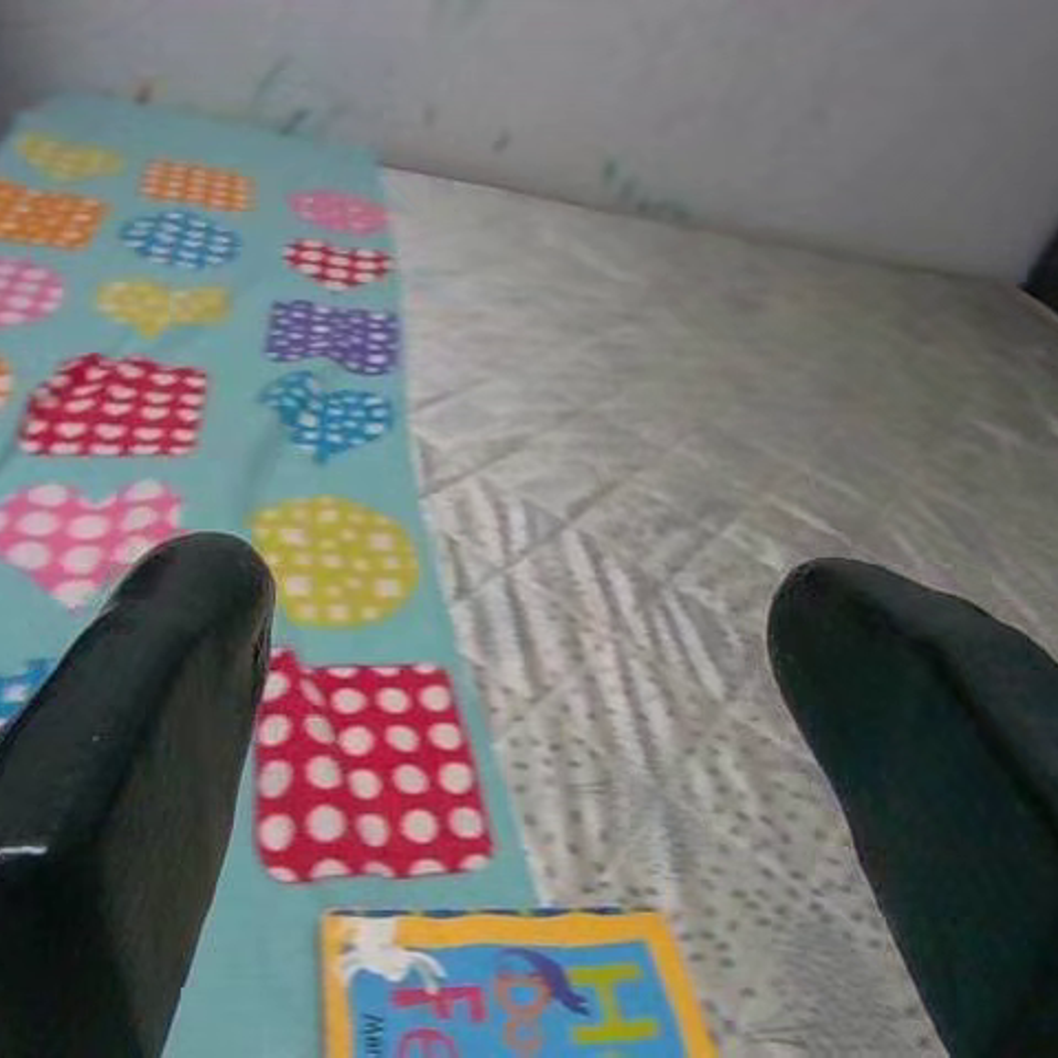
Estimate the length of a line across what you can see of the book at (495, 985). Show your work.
Physical size ≈ 18.6 cm
Endpoints: (322, 985), (691, 985)
Size in the image = 691 − 322 = 369 px
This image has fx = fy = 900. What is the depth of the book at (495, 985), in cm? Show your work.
Distance = focal length × physical size ÷ size in the image = 900 × 18.6 ÷ 369 = 45.4 cm
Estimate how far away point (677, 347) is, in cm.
110.1
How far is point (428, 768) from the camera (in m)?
0.527
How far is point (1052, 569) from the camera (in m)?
0.891
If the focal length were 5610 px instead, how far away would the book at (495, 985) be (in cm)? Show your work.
Distance = focal length × physical size ÷ size in the image = 5610 × 18.6 ÷ 369 = 282.8 cm
